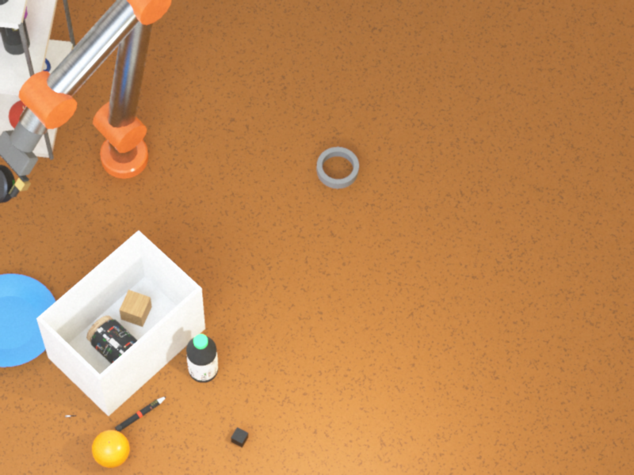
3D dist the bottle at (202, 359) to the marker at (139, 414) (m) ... 0.20
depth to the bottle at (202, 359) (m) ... 3.93
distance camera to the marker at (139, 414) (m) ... 3.98
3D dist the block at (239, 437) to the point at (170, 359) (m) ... 0.25
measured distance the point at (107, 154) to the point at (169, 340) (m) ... 0.54
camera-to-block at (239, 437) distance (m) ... 3.95
